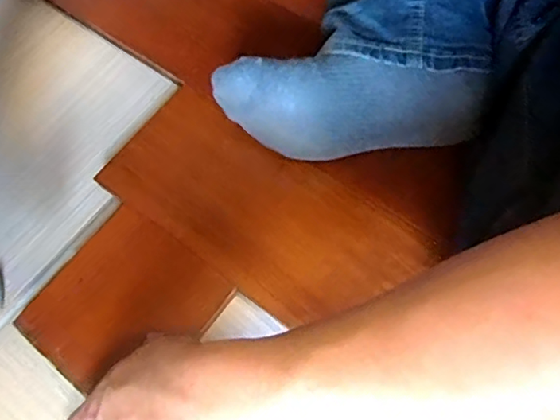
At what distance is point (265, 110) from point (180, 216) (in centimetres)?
11.5

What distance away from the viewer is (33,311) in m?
0.429

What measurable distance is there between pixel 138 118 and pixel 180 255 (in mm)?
158

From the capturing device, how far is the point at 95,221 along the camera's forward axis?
485 millimetres

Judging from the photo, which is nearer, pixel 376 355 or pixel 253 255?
pixel 376 355

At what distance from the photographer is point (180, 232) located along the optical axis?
17.77 inches

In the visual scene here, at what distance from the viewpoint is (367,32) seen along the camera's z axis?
436 millimetres

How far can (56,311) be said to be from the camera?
42.6 centimetres

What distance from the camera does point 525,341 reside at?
216 millimetres

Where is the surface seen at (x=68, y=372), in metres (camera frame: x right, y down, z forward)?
(-0.160, 0.123, 0.408)

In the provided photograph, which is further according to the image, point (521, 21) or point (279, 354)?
point (521, 21)

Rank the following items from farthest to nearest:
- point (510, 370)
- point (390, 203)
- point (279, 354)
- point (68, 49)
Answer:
1. point (68, 49)
2. point (390, 203)
3. point (279, 354)
4. point (510, 370)

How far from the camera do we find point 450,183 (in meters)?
0.432

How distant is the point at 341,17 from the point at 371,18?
3.1cm

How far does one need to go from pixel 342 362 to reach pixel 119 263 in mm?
253

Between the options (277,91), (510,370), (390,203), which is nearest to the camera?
(510,370)

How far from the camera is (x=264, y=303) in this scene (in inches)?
16.62

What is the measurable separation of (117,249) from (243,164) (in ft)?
0.422

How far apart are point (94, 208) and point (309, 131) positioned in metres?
0.207

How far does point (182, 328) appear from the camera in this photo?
16.67 inches

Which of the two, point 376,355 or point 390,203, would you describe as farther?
point 390,203

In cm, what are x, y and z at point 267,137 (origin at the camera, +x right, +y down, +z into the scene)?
(-1.0, -5.8, 44.0)

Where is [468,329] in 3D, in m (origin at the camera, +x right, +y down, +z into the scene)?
(0.077, 0.049, 0.227)
